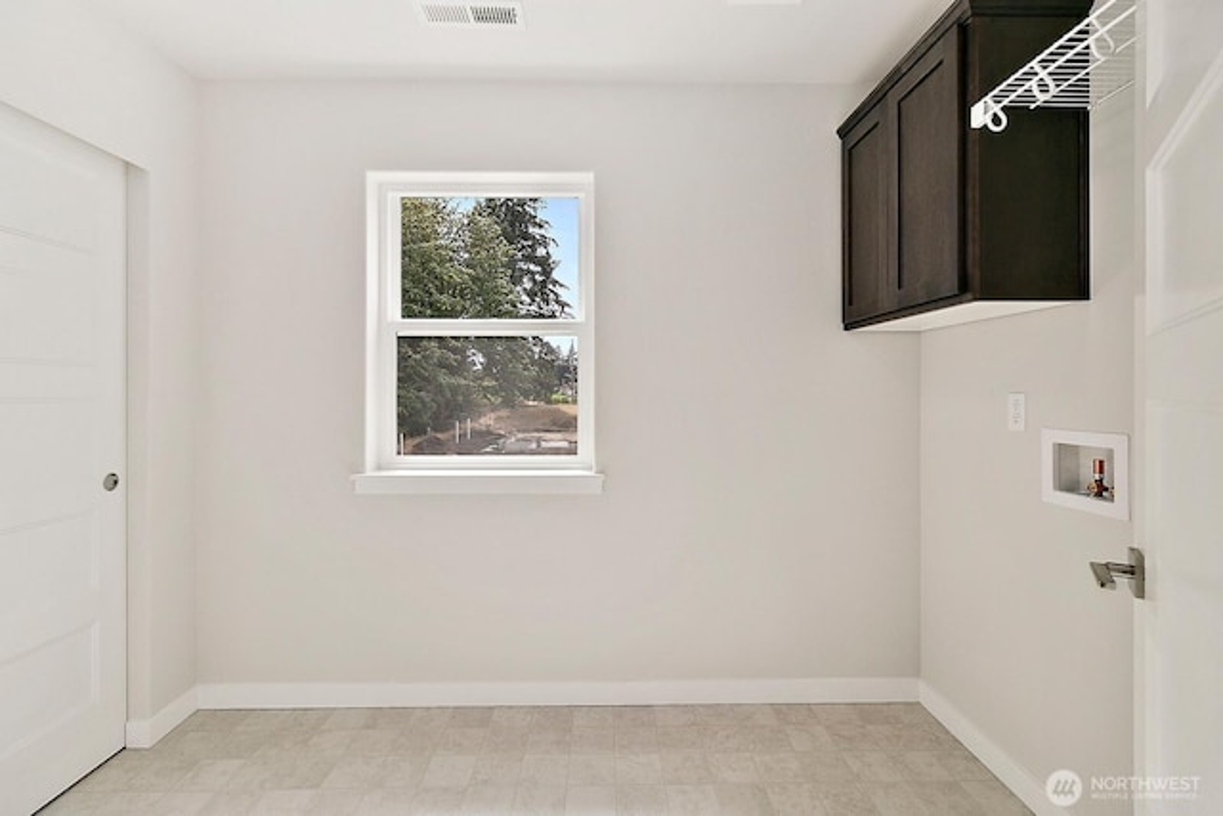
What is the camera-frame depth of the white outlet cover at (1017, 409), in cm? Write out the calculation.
Opposite edges: (1016, 392), (1016, 431)
Physical size across the line of sight ≈ 12.3 cm
Size in pixels = 431 - 392 = 39 px
Focal length ≈ 820 px
Distance = focal length × physical size / size in pixels = 820 × 12.3 / 39 = 258.6 cm
